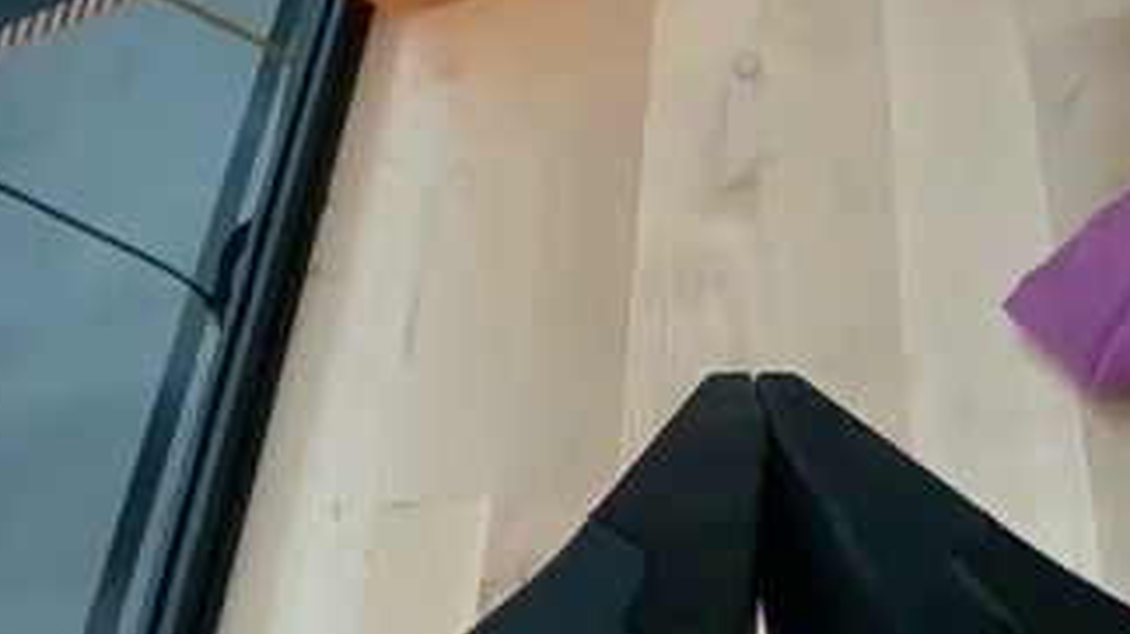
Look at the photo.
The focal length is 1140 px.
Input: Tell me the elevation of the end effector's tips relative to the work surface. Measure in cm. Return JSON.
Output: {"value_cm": 20.4}
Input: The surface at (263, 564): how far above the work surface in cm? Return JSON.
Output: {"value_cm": 0.0}
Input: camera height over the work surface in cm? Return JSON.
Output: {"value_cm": 30.0}
